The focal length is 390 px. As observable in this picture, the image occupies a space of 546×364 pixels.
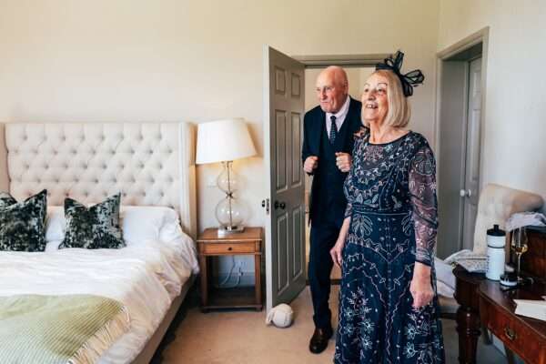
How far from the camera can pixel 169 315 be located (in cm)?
271

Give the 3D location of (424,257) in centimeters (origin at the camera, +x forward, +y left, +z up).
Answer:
(149, -58, -29)

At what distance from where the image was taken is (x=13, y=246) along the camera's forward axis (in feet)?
9.05

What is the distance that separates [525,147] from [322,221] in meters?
1.23

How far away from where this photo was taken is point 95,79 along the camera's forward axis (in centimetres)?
340

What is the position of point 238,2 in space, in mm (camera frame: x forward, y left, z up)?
(3311, 288, 1518)

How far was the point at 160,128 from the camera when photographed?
3.26m

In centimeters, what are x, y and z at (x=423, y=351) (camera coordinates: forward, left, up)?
(154, -59, -67)

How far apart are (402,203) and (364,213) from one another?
0.17m

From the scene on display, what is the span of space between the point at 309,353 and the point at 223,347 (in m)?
0.58

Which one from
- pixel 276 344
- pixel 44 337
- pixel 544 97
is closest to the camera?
pixel 44 337

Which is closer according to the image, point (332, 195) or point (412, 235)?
point (412, 235)

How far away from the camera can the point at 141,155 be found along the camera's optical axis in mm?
3295

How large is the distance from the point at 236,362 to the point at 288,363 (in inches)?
12.7

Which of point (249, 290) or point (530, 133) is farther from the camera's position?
point (249, 290)

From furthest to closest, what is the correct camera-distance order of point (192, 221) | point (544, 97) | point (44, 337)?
point (192, 221), point (544, 97), point (44, 337)

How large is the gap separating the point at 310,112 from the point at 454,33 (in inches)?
56.6

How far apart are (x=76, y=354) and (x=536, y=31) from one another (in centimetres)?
265

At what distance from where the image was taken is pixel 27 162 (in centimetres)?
333

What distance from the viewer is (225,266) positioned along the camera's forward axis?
356 cm

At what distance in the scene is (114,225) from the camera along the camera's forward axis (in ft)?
9.40

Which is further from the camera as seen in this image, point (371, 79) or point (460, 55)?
point (460, 55)

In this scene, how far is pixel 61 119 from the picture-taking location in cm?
344
